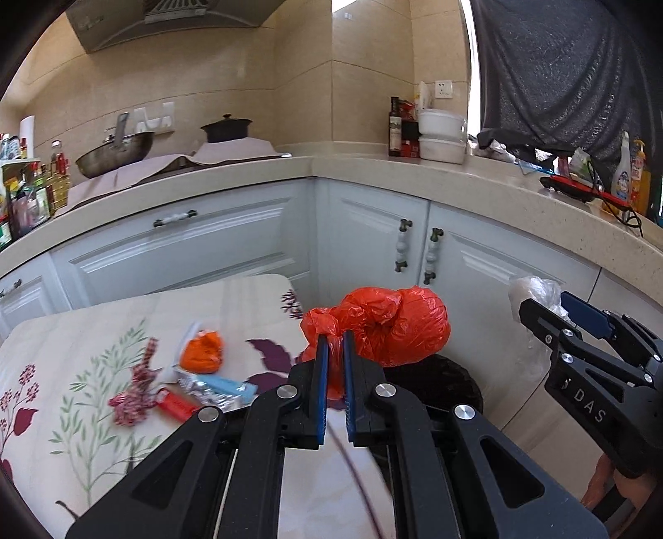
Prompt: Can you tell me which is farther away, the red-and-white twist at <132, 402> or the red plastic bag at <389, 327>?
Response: The red-and-white twist.

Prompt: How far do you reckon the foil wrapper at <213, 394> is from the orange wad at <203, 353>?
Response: 4.5 centimetres.

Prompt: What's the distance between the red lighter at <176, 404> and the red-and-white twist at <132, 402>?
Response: 5.0 centimetres.

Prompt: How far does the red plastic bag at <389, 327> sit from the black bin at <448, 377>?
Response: 43.7 centimetres.

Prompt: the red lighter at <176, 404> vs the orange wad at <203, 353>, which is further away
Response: The orange wad.

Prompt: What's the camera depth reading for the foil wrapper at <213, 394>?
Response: 19.4 centimetres.

